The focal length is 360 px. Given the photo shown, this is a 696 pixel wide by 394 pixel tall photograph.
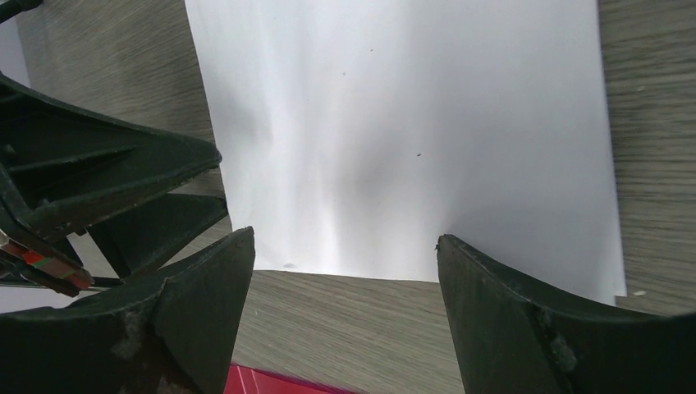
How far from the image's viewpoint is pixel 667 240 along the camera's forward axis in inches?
4.27

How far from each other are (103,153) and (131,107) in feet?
0.61

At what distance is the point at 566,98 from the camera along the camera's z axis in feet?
0.38

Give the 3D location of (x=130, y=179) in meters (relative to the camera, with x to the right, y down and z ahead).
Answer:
(-0.098, -0.008, 0.157)

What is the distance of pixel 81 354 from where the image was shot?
55mm

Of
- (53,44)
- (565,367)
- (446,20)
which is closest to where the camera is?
(565,367)

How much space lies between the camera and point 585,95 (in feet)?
0.37

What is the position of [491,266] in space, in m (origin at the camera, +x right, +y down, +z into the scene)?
(0.040, 0.019, 0.101)

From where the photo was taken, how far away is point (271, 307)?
0.24 metres

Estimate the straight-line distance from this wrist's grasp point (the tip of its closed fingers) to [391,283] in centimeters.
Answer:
4.2

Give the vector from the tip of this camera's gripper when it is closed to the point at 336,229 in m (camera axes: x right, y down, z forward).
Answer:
(-0.004, 0.000, 0.041)

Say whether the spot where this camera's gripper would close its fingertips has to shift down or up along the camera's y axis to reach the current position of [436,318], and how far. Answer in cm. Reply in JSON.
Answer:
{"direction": "down", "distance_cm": 3.8}

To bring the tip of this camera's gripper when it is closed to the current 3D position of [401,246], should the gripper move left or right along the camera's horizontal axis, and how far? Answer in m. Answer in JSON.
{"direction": "right", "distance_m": 0.027}

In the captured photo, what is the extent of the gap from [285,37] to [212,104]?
0.08 meters

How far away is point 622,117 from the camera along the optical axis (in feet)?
0.36

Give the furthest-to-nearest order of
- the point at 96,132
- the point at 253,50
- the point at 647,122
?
the point at 253,50 → the point at 96,132 → the point at 647,122

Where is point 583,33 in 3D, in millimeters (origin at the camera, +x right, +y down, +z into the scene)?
(73, -52, 110)

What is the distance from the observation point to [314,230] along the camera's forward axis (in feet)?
0.66

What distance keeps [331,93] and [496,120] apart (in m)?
0.08

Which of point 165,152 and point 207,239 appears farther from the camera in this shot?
point 207,239

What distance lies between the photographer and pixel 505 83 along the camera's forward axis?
12.7 centimetres

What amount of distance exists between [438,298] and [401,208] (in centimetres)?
4.4

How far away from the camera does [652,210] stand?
109 mm

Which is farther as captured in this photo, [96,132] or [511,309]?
[96,132]

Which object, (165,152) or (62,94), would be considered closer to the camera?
(165,152)

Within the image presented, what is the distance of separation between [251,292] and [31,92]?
0.540 feet

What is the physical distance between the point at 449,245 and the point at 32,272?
177 millimetres
